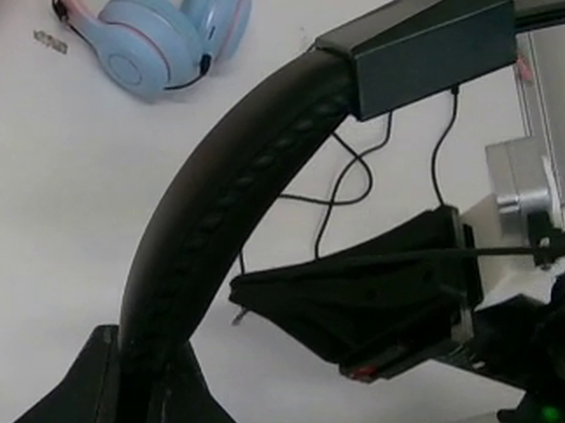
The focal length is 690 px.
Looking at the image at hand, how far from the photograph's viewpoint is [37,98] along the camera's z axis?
0.551 m

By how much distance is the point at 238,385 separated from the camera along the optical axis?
0.596m

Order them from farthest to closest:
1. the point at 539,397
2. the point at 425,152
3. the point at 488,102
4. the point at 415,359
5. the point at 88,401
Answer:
1. the point at 488,102
2. the point at 425,152
3. the point at 539,397
4. the point at 415,359
5. the point at 88,401

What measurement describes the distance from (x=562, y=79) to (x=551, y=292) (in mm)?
595

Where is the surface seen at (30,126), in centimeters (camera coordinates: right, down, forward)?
(-20.5, -7.0, 54.3)

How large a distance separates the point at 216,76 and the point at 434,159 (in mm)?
264

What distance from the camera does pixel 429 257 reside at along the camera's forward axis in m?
0.366

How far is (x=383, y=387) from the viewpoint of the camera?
67.9 cm

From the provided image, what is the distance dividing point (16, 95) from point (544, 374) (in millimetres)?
431

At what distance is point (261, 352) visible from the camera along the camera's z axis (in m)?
0.615

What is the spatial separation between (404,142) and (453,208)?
1.247ft

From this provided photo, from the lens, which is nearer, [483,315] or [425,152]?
[483,315]

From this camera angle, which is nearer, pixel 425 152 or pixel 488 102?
pixel 425 152

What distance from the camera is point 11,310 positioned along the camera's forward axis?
50.4 cm

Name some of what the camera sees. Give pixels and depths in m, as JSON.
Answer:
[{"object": "arched headband", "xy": [200, 193], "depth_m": 0.104}]

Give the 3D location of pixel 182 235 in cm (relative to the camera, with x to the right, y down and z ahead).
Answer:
(-1.5, 0.4, 10.4)

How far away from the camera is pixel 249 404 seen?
59.8 centimetres

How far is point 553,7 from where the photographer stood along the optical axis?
0.114 metres
